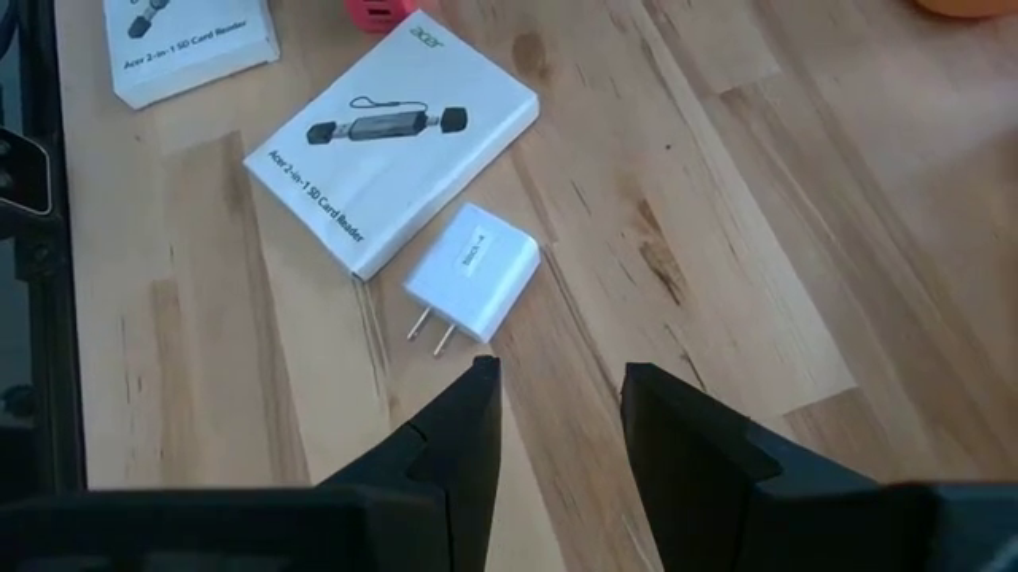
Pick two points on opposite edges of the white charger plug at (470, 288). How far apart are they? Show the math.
Real span ≈ 3.9 cm
Edges: (425, 258), (507, 313)
Apparent span = √((507 - 425)² + (313 - 258)²) = 99 px
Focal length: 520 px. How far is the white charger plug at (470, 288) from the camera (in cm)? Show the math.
Depth = focal length · real span / apparent span = 520 · 3.9 / 99 = 20.5 cm
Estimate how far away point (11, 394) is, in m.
0.23
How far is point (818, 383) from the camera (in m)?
0.20
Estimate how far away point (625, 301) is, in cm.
22.1
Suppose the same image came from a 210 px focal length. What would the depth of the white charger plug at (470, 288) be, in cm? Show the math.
Depth = focal length · real span / apparent span = 210 · 3.9 / 99 = 8.3 cm
